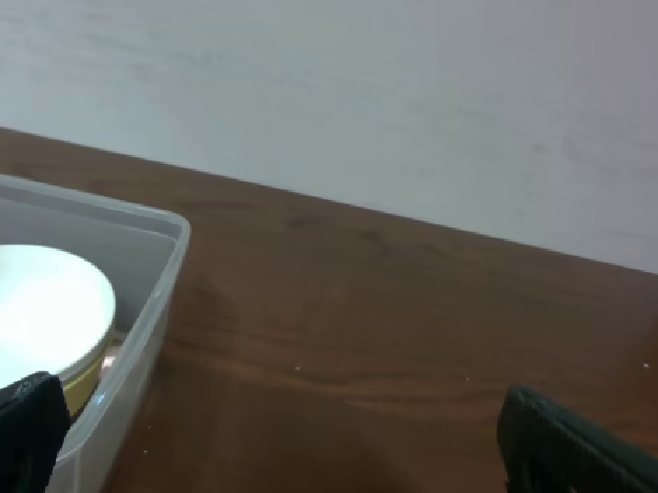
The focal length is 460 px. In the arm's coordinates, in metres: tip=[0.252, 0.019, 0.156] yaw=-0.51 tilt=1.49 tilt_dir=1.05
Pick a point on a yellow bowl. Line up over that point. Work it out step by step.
Yellow bowl: at (79, 390)
Going straight down, the gripper lands: below the image
Gap right in the image ≈ -0.084 m
Gap up in the image ≈ 0.096 m
Image right, in the arm's axes = (cos(yaw), sin(yaw)) = (cos(-0.51), sin(-0.51)) = (0.873, -0.488)
Image up, in the arm's axes = (-sin(yaw), cos(yaw)) = (0.488, 0.873)
Move = gap right * image right + gap up * image up = -0.084 * (0.873, -0.488) + 0.096 * (0.488, 0.873) = (-0.026, 0.125) m
Goal = tip + move = (0.252, 0.019) + (-0.026, 0.125) = (0.226, 0.144) m
Distance to move = sqrt((-0.026)^2 + 0.125^2) = 0.128 m
Lined up before moving (within 0.02 m)? 0.128 >= 0.02, so no
